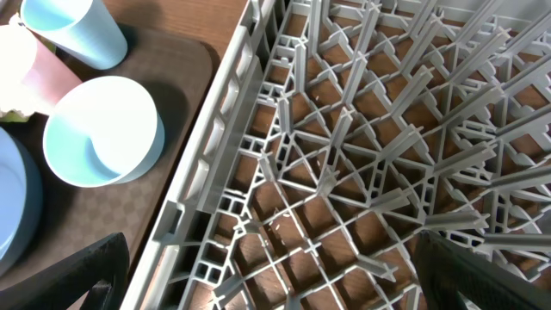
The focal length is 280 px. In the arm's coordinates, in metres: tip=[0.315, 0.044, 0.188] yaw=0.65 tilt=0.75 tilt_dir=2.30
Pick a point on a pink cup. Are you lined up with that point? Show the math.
Pink cup: pixel (35, 74)
Spot straight below the gripper: (288, 250)
Offset right in the picture ≈ -0.244 m
Offset up in the picture ≈ 0.162 m
Picture right, in the arm's axes = (cos(yaw), sin(yaw)) = (cos(0.65), sin(0.65)) = (0.796, 0.605)
Picture up, in the arm's axes = (-sin(yaw), cos(yaw)) = (-0.605, 0.796)
Move = offset right × picture right + offset up × picture up = -0.244 × (0.796, 0.605) + 0.162 × (-0.605, 0.796) = (-0.292, -0.019) m
Goal = tip + move = (0.315, 0.044) + (-0.292, -0.019) = (0.023, 0.025) m
Distance to move = √((-0.292)² + (-0.019)²) = 0.293 m
Lined up (within 0.02 m)? 0.293 ≥ 0.02, so no
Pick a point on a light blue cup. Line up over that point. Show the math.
Light blue cup: pixel (104, 132)
Spot straight below the gripper: (288, 250)
Offset right in the picture ≈ -0.215 m
Offset up in the picture ≈ 0.130 m
Picture right, in the arm's axes = (cos(yaw), sin(yaw)) = (cos(0.65), sin(0.65)) = (0.796, 0.605)
Picture up, in the arm's axes = (-sin(yaw), cos(yaw)) = (-0.605, 0.796)
Move = offset right × picture right + offset up × picture up = -0.215 × (0.796, 0.605) + 0.130 × (-0.605, 0.796) = (-0.250, -0.027) m
Goal = tip + move = (0.315, 0.044) + (-0.250, -0.027) = (0.065, 0.017) m
Distance to move = √((-0.250)² + (-0.027)²) = 0.251 m
Lined up to begin with (within 0.02 m)? 0.251 ≥ 0.02, so no
